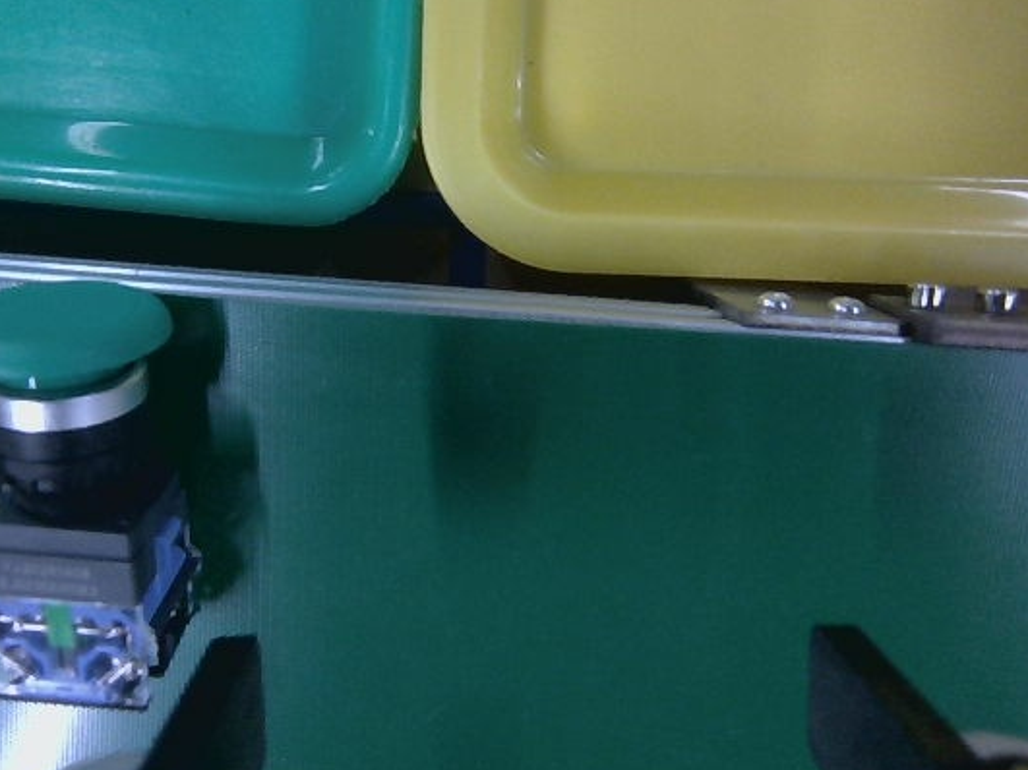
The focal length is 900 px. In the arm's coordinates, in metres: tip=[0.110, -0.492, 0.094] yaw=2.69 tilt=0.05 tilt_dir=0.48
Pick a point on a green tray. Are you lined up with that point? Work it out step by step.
Green tray: pixel (134, 37)
Where the gripper would land: (522, 576)
Offset right in the picture ≈ -0.097 m
Offset up in the picture ≈ 0.123 m
Picture right, in the arm's axes = (cos(yaw), sin(yaw)) = (cos(2.69), sin(2.69)) = (-0.900, 0.436)
Picture up, in the arm's axes = (-sin(yaw), cos(yaw)) = (-0.436, -0.900)
Move = offset right × picture right + offset up × picture up = -0.097 × (-0.900, 0.436) + 0.123 × (-0.436, -0.900) = (0.034, -0.153) m
Target = tip + move = (0.110, -0.492) + (0.034, -0.153) = (0.144, -0.645) m
Length of the move = √(0.034² + (-0.153)²) = 0.157 m
Lined up (within 0.02 m)? 0.157 ≥ 0.02, so no
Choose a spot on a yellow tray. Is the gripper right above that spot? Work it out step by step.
Yellow tray: pixel (750, 70)
Where the gripper would land: (522, 576)
Offset right in the picture ≈ 0.062 m
Offset up in the picture ≈ 0.110 m
Picture right, in the arm's axes = (cos(yaw), sin(yaw)) = (cos(2.69), sin(2.69)) = (-0.900, 0.436)
Picture up, in the arm's axes = (-sin(yaw), cos(yaw)) = (-0.436, -0.900)
Move = offset right × picture right + offset up × picture up = 0.062 × (-0.900, 0.436) + 0.110 × (-0.436, -0.900) = (-0.104, -0.072) m
Target = tip + move = (0.110, -0.492) + (-0.104, -0.072) = (0.006, -0.564) m
Length of the move = √((-0.104)² + (-0.072)²) = 0.126 m
Lined up (within 0.02 m)? 0.126 ≥ 0.02, so no
